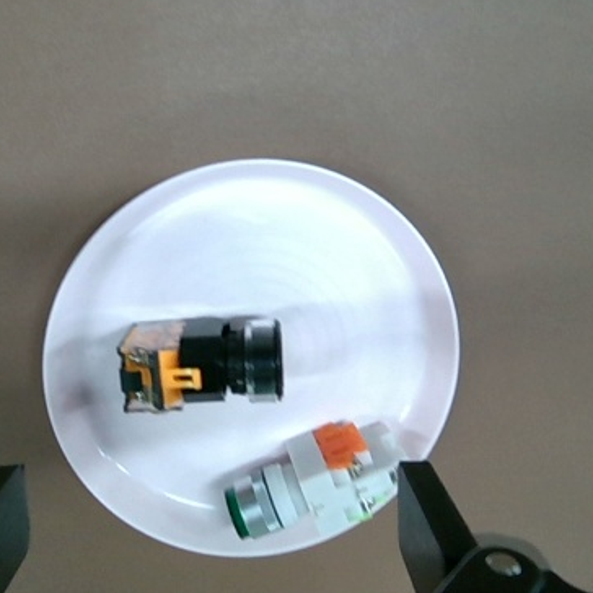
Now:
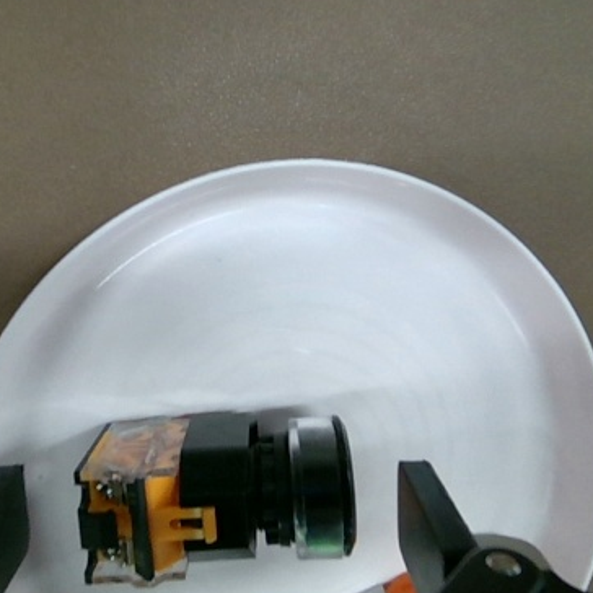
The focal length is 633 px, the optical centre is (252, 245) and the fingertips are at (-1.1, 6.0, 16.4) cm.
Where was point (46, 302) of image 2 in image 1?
[94, 249]
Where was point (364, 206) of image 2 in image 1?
[302, 187]
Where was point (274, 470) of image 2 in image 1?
[235, 349]
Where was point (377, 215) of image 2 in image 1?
[311, 193]
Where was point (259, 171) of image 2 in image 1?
[233, 167]
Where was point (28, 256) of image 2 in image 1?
[83, 216]
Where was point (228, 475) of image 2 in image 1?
[208, 351]
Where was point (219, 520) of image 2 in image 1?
[202, 376]
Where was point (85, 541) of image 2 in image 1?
[123, 387]
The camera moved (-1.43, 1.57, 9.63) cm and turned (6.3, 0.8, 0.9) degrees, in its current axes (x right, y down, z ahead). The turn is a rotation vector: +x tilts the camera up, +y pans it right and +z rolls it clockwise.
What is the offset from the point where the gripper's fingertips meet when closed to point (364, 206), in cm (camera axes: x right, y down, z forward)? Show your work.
Same point in image 1: (302, 187)
Lens distortion: small
With the camera's turn undone = (302, 187) rotated by (-6.3, -0.8, -0.9) degrees = (293, 256)
Shift in x = 293 − 364 = -71 px
Pixels from centre = 293 − 252 = 41 px
Depth = (focal length × move right − pixels from centre × move ahead) ÷ shift = (633 × (-1.43) − 41 × 9.63) ÷ (-71) = (-905.19 − 394.83) ÷ (-71) = -1300.02 ÷ (-71) = 18.3 cm
Right of the camera = (x − centre x) × depth ÷ focal length = (364 − 252) × 18.3 ÷ 633 = 3.2 cm
Down from the camera = (y − centre y) × depth ÷ focal length = (206 − 245) × 18.3 ÷ 633 = -1.1 cm
From the fingertips = (right, down, depth) − fingertips = (3.2, -1.1, 18.3) − (-1.1, 6.0, 16.4) = (4.3, -7.1, 1.9) cm
Between the fingers? no
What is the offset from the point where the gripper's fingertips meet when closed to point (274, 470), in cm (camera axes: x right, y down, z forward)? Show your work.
Same point in image 1: (235, 349)
Lens distortion: small
With the camera's turn undone = (235, 349) rotated by (-6.3, -0.8, -0.9) degrees = (228, 422)
Shift in y = 422 − 470 = -48 px
Pixels from centre = 422 − 245 = 177 px
Depth = (focal length × move down − pixels from centre × move ahead) ÷ shift = (633 × 1.57 − 177 × 9.63) ÷ (-48) = (993.81 − 1704.51) ÷ (-48) = -710.7 ÷ (-48) = 14.8 cm
Right of the camera = (x − centre x) × depth ÷ focal length = (274 − 252) × 14.8 ÷ 633 = 0.5 cm
Down from the camera = (y − centre y) × depth ÷ focal length = (470 − 245) × 14.8 ÷ 633 = 5.3 cm
From the fingertips = (right, down, depth) − fingertips = (0.5, 5.3, 14.8) − (-1.1, 6.0, 16.4) = (1.6, -0.7, -1.6) cm
Between the fingers? yes
